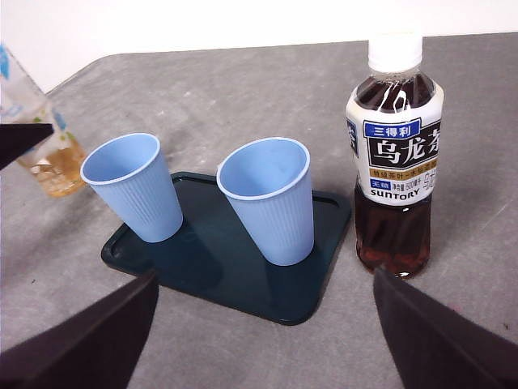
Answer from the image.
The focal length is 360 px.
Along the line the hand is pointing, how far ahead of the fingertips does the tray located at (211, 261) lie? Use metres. 0.232
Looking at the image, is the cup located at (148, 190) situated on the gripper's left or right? left
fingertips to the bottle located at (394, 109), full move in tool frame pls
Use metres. 0.077 to the right; 0.040 up; 0.118 forward
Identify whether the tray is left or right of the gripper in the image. left
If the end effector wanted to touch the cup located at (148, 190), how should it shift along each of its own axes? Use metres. 0.120 to the left; 0.060 down; 0.245 forward
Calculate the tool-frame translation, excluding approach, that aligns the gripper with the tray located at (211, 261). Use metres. 0.058 to the left; 0.136 down
